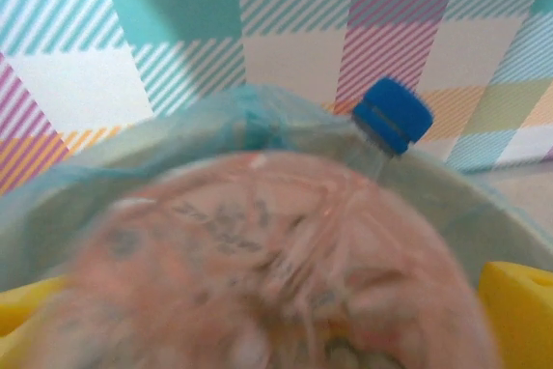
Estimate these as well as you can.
How far is it, along the gripper's heading, from the fingertips to the blue cap at 393,114, in centimetres? Reply in plain English.

Estimated 8.0 centimetres.

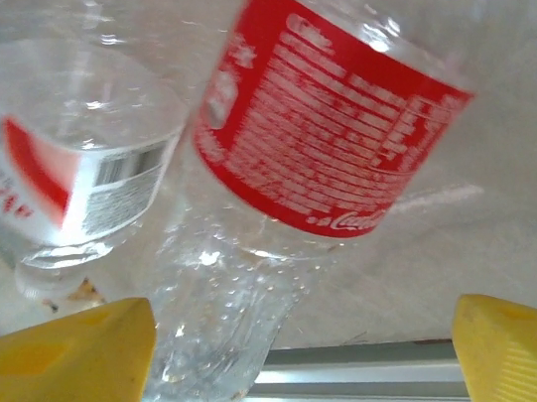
How far is it, along the gripper's heading, from the fingertips to the cola bottle at 331,148, in centimetres? Reply in plain English.

Estimated 0.9 centimetres.

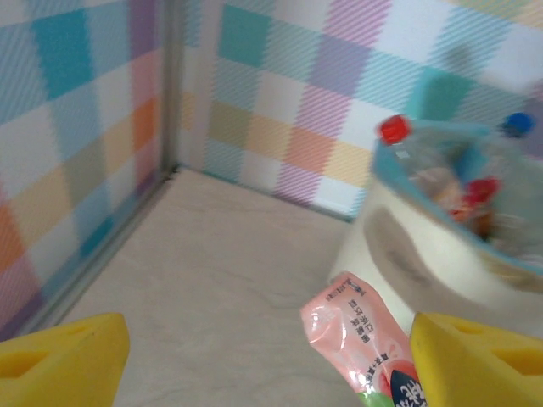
How far is it, along the gripper's heading, from the fingertips to the bottle at 356,339, in centimetres? Reply in plain English.

Estimated 11.6 centimetres.

